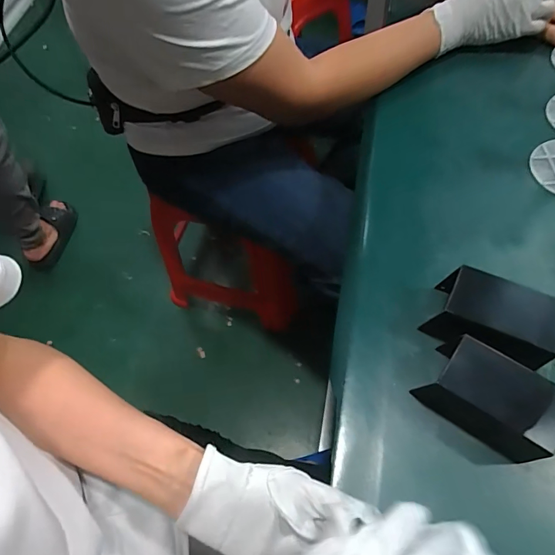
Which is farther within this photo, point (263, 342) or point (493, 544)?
point (263, 342)

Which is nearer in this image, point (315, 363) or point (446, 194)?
point (446, 194)

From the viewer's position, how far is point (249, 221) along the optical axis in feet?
2.175

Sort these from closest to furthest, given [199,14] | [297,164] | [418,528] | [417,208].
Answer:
[418,528], [199,14], [417,208], [297,164]

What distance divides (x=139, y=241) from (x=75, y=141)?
605mm

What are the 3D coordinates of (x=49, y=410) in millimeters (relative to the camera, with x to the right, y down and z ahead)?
(-196, 115, 342)

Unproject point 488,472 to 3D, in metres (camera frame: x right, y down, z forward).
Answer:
(0.182, 0.169, 0.365)

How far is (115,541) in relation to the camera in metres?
0.349

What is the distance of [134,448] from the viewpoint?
0.320m

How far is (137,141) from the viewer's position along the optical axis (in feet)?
2.372

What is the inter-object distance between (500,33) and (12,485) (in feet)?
2.501

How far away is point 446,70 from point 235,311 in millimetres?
844

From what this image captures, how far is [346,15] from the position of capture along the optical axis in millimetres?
1457

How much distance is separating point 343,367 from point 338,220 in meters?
0.229

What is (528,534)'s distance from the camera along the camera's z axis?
0.345 metres

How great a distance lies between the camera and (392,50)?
23.98 inches

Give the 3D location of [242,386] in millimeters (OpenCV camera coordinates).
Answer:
(-104, 324, 1215)

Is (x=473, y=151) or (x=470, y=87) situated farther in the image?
(x=470, y=87)

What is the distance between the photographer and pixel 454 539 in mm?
284

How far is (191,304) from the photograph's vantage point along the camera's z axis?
1.269 m

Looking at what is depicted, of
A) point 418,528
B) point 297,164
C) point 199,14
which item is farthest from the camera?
point 297,164

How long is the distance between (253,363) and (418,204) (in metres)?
0.833

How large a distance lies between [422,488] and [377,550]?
105mm
